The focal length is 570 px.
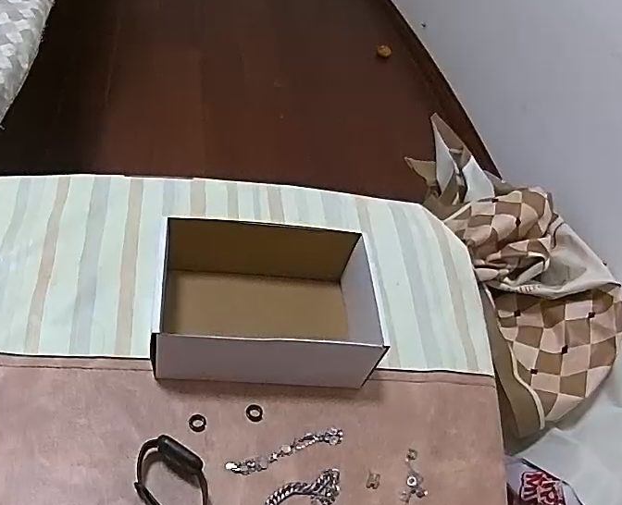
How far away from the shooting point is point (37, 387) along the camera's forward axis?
0.40 m

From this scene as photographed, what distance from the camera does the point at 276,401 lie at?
0.44 meters

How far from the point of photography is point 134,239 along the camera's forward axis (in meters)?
0.52

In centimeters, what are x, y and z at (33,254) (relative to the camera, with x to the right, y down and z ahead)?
(-25.2, -0.6, 48.1)

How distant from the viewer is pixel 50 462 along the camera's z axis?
14.24 inches

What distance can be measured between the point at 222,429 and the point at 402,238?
0.29 meters

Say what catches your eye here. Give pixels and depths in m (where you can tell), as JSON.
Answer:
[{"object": "thin silver bracelet", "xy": [284, 449]}, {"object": "black band", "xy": [171, 485]}, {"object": "open empty cardboard box", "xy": [268, 314], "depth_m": 0.496}]

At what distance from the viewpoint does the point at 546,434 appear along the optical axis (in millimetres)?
834

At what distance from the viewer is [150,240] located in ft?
1.71

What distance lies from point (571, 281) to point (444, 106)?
2.954 ft

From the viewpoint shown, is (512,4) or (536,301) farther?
(512,4)

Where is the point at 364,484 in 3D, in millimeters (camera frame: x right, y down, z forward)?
(46, 176, 415)

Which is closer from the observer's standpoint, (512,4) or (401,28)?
(512,4)

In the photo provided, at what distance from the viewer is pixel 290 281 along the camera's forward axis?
0.53m

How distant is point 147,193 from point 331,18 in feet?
5.37

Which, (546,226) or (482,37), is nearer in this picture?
(546,226)

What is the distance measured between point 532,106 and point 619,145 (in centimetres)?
31.5

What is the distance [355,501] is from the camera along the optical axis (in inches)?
15.89
